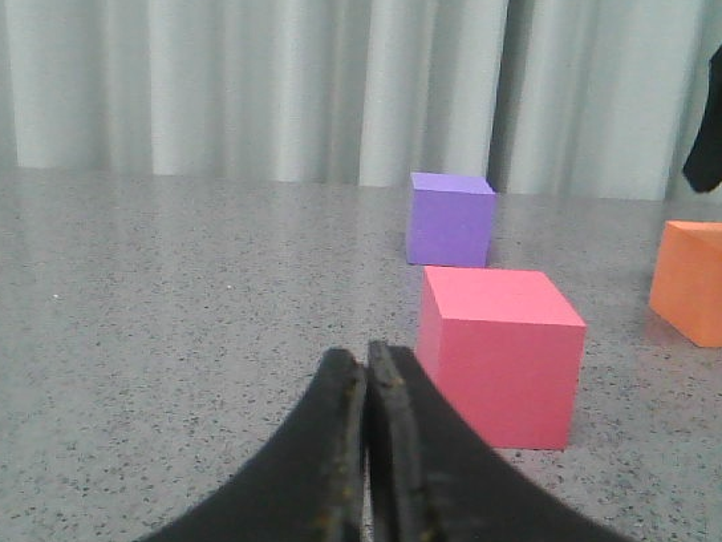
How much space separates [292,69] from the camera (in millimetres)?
689

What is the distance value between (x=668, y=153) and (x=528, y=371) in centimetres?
56.7

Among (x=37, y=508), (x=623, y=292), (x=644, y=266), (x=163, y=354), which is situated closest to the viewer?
(x=37, y=508)

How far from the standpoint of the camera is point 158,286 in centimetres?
43.0

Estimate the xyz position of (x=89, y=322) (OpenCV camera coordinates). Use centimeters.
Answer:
(-15.5, 2.9, 37.5)

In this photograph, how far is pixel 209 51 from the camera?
2.297ft

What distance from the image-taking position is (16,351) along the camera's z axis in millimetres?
340

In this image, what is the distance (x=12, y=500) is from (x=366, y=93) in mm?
563

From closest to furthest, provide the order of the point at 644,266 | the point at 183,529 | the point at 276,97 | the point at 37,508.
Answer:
the point at 183,529 < the point at 37,508 < the point at 644,266 < the point at 276,97

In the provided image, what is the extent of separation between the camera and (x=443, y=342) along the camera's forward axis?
0.883 feet

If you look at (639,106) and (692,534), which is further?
(639,106)

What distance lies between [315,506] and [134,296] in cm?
37.1

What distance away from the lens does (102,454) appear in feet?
0.876

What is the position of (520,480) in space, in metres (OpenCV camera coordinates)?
(0.018, 0.024, 0.075)

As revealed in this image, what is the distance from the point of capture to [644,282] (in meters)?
0.492

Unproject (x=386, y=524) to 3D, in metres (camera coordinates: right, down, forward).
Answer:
(0.004, 0.035, 0.093)

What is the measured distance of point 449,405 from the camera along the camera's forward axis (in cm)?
9.7

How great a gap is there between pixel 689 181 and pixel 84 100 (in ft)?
2.010

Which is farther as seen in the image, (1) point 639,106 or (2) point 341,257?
(1) point 639,106

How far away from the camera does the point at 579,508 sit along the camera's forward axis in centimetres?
25.4

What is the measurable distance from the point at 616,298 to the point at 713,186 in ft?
0.372

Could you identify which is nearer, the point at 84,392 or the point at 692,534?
the point at 692,534

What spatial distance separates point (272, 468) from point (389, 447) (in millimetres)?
20
